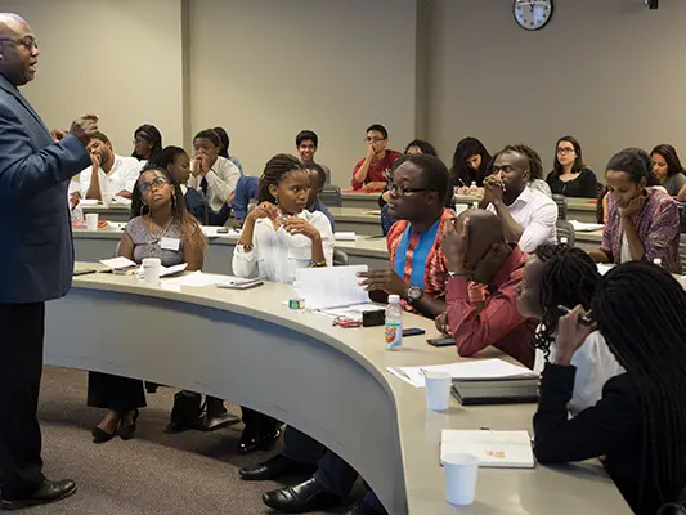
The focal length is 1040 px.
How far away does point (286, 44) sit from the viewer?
1145 centimetres

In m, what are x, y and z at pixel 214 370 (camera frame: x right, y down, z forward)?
(-0.52, 0.46, 4.21)

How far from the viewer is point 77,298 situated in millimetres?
4601

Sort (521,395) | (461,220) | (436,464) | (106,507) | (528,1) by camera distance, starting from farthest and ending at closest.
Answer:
1. (528,1)
2. (106,507)
3. (461,220)
4. (521,395)
5. (436,464)

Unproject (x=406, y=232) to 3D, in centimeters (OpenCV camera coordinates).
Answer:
(24, -10, 398)

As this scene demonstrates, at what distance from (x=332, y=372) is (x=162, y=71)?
8.54m

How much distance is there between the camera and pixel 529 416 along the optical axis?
8.29 feet

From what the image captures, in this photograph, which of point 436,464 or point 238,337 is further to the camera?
point 238,337

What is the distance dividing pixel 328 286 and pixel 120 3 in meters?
8.44

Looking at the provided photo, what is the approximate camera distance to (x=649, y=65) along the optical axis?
10180 mm

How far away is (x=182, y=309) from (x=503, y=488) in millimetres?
2478

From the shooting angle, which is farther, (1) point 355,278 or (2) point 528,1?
(2) point 528,1

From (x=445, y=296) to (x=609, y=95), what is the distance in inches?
296

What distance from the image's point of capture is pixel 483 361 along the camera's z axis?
3029 millimetres

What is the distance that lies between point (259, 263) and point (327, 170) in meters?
5.55

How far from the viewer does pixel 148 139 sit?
8.99 metres

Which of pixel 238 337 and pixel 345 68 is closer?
pixel 238 337

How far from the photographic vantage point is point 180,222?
16.5ft

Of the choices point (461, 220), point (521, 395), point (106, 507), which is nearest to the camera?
point (521, 395)

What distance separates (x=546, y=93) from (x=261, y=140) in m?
3.15

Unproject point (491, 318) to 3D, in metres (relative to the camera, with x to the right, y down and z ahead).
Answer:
(0.44, 0.18, 3.09)

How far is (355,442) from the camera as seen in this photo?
3.26 meters

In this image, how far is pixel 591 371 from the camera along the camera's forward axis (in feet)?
7.72
